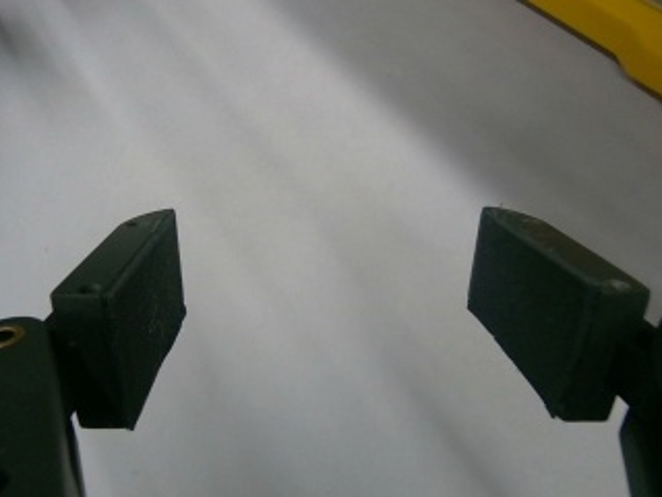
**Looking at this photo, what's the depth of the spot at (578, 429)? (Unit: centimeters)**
14.9 centimeters

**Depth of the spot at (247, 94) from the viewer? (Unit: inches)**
8.7 inches

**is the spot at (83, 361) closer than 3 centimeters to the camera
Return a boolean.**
false

